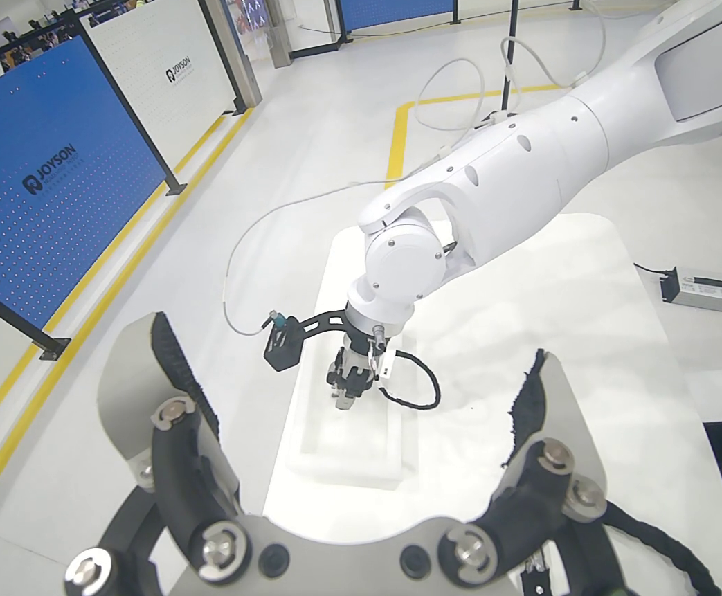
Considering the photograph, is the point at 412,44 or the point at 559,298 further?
the point at 412,44

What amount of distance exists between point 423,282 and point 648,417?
0.404m

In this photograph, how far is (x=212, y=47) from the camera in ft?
10.155

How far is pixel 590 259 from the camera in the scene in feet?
2.102

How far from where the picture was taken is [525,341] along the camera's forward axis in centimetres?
55.2

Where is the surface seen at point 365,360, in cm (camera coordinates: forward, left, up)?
(39.8, -0.6, -7.5)

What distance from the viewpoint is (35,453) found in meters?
1.247

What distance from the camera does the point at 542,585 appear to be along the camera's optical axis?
32.0 cm

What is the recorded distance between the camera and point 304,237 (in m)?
1.885

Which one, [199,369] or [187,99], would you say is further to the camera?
[187,99]

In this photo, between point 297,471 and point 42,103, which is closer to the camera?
point 297,471

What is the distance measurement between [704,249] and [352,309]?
182.1cm

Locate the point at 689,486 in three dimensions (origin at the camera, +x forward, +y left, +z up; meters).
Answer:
(0.375, -0.411, -0.232)

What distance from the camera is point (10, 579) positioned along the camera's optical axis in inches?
35.77

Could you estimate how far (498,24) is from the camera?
3873 millimetres

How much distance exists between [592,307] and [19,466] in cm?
209.6

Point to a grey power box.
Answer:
(715, 288)

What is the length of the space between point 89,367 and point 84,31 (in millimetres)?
1968
